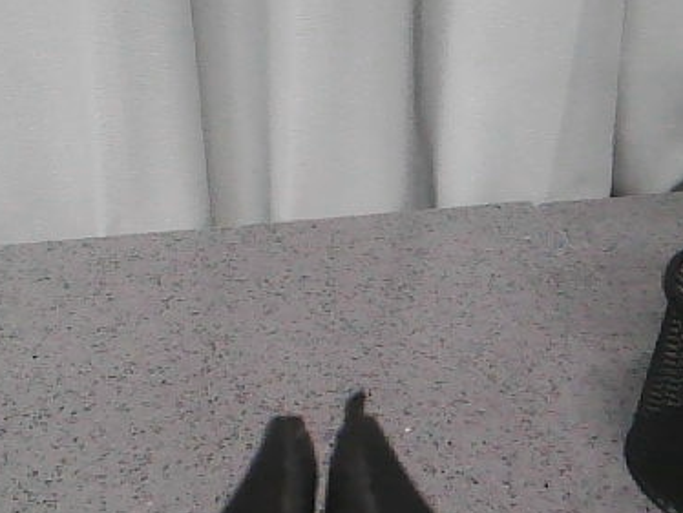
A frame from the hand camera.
The depth at the spot at pixel 530,61 is 21.9 inches.
The spot at pixel 658,48 and the spot at pixel 99,55 are 14.8 inches apart.
In this photo, of the spot at pixel 178,10 and the spot at pixel 658,48, the one closer to the camera is the spot at pixel 178,10.
Seen from the camera, the spot at pixel 252,119 lies at a depth of 21.9 inches.
A string stretched from the spot at pixel 260,225 to the spot at pixel 495,62 would measure 7.0 inches.
The camera sees the spot at pixel 260,225 at a depth of 22.4 inches.
